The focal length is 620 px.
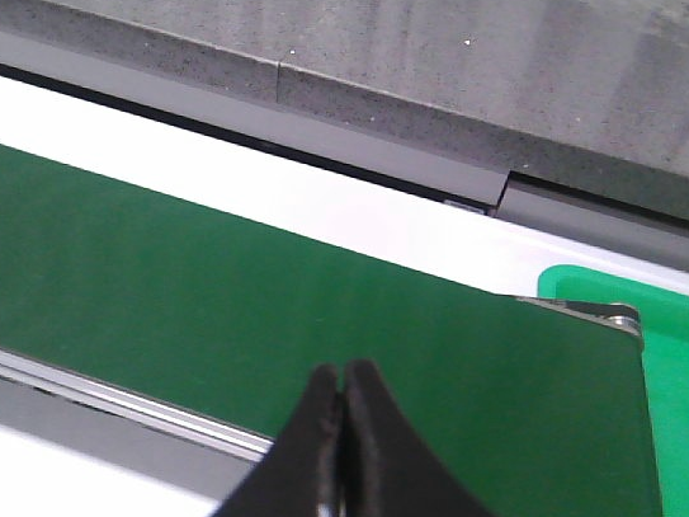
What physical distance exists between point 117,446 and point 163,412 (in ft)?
0.223

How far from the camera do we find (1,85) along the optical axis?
0.598 m

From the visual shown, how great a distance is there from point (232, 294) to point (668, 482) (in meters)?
0.291

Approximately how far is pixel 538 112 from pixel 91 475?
1.453 ft

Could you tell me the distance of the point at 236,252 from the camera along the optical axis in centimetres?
39.0

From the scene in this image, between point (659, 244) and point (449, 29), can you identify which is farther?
point (449, 29)

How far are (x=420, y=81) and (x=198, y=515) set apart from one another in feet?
1.291

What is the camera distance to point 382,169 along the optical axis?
0.589 meters

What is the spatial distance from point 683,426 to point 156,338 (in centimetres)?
35.0

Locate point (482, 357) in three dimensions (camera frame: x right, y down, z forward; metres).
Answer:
(0.078, 0.056, 0.357)

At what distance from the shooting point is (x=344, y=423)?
9.1 cm

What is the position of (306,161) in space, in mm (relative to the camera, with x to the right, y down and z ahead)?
(-37, -94, 604)

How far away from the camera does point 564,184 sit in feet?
1.758

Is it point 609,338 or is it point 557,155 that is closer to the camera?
point 609,338

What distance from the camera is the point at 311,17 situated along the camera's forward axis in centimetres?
62.1

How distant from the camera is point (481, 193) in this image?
1.899ft

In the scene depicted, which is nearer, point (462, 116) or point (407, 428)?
point (407, 428)

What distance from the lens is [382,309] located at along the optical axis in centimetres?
37.3

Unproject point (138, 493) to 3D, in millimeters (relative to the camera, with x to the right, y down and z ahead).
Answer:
(-108, 124, 335)

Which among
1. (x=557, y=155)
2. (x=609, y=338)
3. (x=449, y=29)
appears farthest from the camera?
(x=449, y=29)

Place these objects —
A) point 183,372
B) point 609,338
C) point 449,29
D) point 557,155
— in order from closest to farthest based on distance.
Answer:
point 183,372, point 609,338, point 557,155, point 449,29

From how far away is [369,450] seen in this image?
0.082 metres

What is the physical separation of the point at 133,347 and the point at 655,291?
38.6 cm
